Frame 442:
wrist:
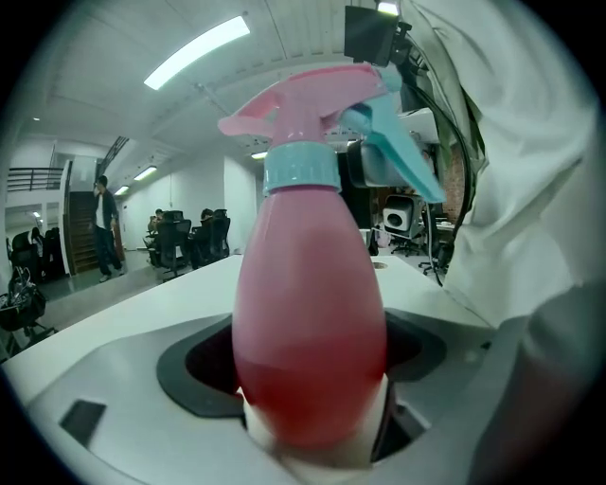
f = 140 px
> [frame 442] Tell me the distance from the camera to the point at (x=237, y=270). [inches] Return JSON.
{"value_in": 17.9}
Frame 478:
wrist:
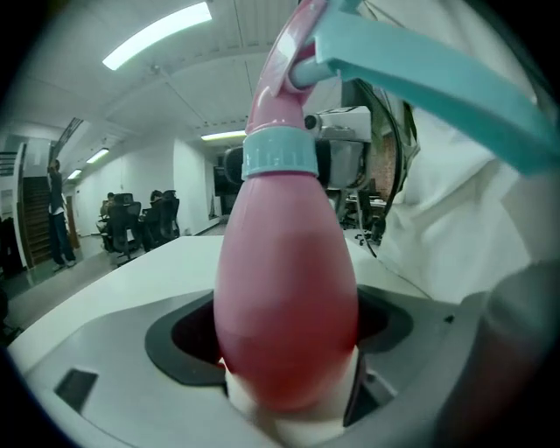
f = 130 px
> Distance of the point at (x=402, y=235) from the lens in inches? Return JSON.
{"value_in": 6.9}
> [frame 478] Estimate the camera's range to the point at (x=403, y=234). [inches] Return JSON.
{"value_in": 6.9}
